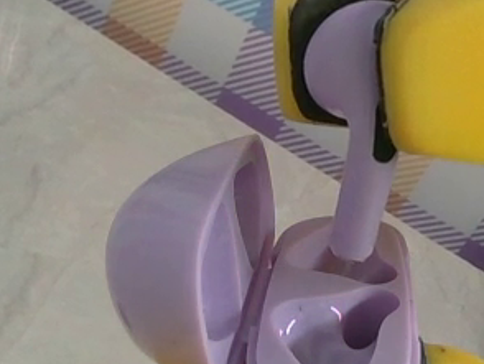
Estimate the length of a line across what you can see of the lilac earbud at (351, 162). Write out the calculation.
Actual span ≈ 3.3 cm
Edges: (348, 6), (353, 259)
Span in pixels = √((353 − 348)² + (259 − 6)²) = 253 px
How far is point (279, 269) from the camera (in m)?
0.09
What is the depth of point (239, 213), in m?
0.09
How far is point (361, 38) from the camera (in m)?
0.07
